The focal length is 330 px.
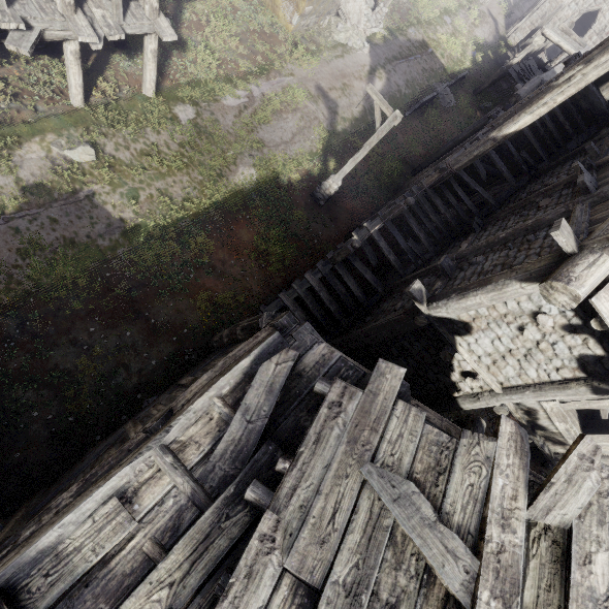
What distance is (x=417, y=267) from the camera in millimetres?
11448

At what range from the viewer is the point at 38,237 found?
859 centimetres

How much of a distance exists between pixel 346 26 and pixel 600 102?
14557mm

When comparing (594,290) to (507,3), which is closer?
(594,290)

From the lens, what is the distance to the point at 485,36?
28.0 m

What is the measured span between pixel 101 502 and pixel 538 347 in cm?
781

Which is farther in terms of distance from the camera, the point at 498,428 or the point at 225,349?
the point at 225,349

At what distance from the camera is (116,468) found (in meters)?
4.02

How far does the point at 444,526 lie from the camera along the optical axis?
337 centimetres

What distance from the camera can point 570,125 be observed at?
11.3 metres

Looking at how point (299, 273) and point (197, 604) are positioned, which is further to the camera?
point (299, 273)

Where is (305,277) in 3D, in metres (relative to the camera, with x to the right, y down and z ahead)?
(0.00, -0.93, 11.17)

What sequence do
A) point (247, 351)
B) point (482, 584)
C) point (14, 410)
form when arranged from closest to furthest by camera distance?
point (482, 584)
point (247, 351)
point (14, 410)

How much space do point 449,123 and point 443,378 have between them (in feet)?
66.8

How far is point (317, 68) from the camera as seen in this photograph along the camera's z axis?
1700cm

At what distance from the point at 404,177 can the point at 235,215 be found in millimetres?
10670

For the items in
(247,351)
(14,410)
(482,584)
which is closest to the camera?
(482,584)

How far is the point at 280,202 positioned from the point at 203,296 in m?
5.42

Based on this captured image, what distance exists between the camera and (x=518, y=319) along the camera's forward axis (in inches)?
265

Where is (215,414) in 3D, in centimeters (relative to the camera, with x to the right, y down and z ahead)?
(-122, 149, 449)

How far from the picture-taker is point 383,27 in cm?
2161

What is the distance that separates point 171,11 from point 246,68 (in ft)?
12.6

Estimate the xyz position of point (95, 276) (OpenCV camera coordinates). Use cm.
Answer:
(-597, -81, 925)
